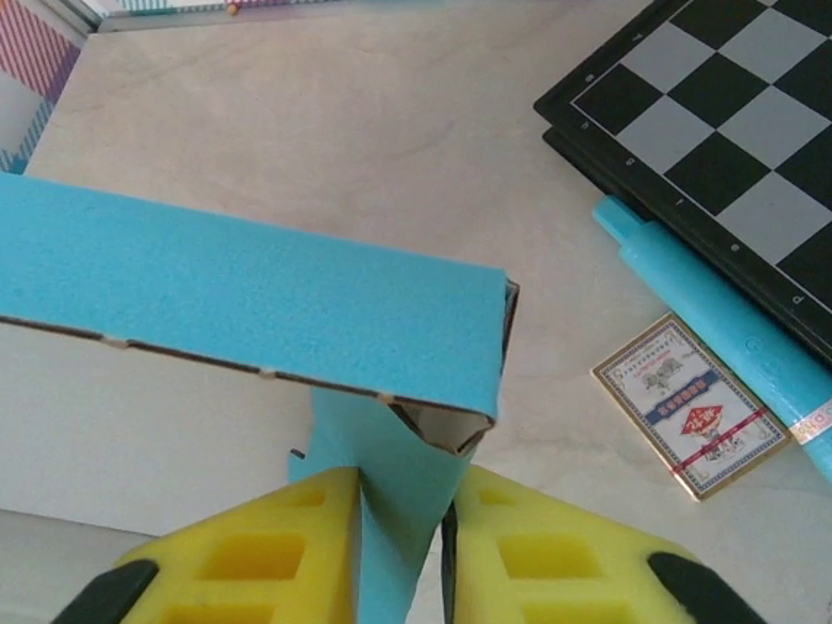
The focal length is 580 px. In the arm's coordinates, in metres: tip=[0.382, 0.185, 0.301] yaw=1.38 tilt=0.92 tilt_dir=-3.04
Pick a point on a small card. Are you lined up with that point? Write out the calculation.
Small card: pixel (688, 406)
Spot straight below the gripper: (398, 497)
Gap right in the image ≈ 0.072 m
Gap up in the image ≈ 0.056 m
Image right, in the arm's axes = (cos(yaw), sin(yaw)) = (cos(1.38), sin(1.38)) = (0.190, 0.982)
Image up, in the arm's axes = (-sin(yaw), cos(yaw)) = (-0.982, 0.190)
Move = gap right * image right + gap up * image up = 0.072 * (0.190, 0.982) + 0.056 * (-0.982, 0.190) = (-0.041, 0.081) m
Goal = tip + move = (0.382, 0.185) + (-0.041, 0.081) = (0.341, 0.266) m
Distance to move = sqrt((-0.041)^2 + 0.081^2) = 0.091 m
Lined up (within 0.02 m)? 0.091 >= 0.02, so no
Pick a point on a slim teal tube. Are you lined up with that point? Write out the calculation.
Slim teal tube: pixel (748, 360)
Spot straight below the gripper: (398, 497)
Gap right in the image ≈ 0.104 m
Gap up in the image ≈ 0.075 m
Image right, in the arm's axes = (cos(yaw), sin(yaw)) = (cos(1.38), sin(1.38)) = (0.190, 0.982)
Image up, in the arm's axes = (-sin(yaw), cos(yaw)) = (-0.982, 0.190)
Move = gap right * image right + gap up * image up = 0.104 * (0.190, 0.982) + 0.075 * (-0.982, 0.190) = (-0.054, 0.116) m
Goal = tip + move = (0.382, 0.185) + (-0.054, 0.116) = (0.328, 0.301) m
Distance to move = sqrt((-0.054)^2 + 0.116^2) = 0.128 m
Lined up (within 0.02 m)? 0.128 >= 0.02, so no
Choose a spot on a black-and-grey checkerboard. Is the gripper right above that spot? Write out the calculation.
Black-and-grey checkerboard: pixel (748, 119)
Spot straight below the gripper: (398, 497)
Gap right in the image ≈ 0.132 m
Gap up in the image ≈ 0.212 m
Image right, in the arm's axes = (cos(yaw), sin(yaw)) = (cos(1.38), sin(1.38)) = (0.190, 0.982)
Image up, in the arm's axes = (-sin(yaw), cos(yaw)) = (-0.982, 0.190)
Move = gap right * image right + gap up * image up = 0.132 * (0.190, 0.982) + 0.212 * (-0.982, 0.190) = (-0.183, 0.170) m
Goal = tip + move = (0.382, 0.185) + (-0.183, 0.170) = (0.199, 0.355) m
Distance to move = sqrt((-0.183)^2 + 0.170^2) = 0.250 m
Lined up (within 0.02 m)? 0.250 >= 0.02, so no
